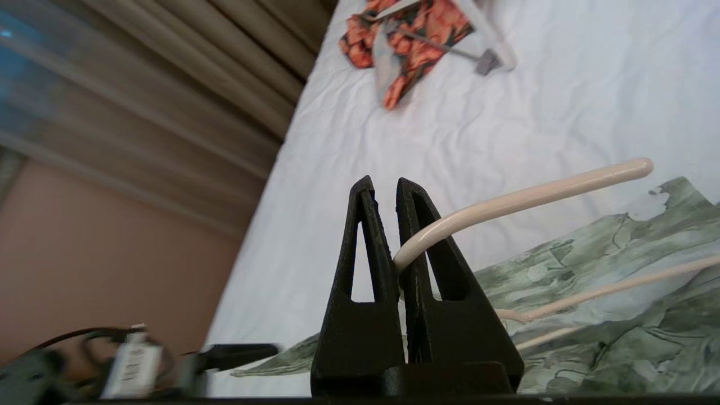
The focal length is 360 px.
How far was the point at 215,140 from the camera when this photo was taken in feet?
4.662

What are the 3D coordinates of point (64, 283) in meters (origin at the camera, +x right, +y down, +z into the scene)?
(-0.968, 0.259, 1.173)

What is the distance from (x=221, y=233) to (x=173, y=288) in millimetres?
270

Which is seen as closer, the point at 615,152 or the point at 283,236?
the point at 615,152

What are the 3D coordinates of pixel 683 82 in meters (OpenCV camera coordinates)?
(0.414, -0.155, 0.461)

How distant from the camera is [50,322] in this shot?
1.153m

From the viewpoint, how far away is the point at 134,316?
1.302 m

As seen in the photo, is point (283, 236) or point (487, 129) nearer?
point (487, 129)

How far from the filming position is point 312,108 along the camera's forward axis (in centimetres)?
98.1

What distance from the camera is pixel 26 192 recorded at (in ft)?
3.611

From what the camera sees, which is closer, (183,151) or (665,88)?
(665,88)

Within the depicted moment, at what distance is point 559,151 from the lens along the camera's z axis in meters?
0.537

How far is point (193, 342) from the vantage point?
1438mm

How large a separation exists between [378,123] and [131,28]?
949 millimetres

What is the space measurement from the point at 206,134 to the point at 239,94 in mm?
206

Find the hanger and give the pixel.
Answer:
(523, 199)

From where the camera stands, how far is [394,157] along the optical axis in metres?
0.749

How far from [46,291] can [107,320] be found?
208 mm
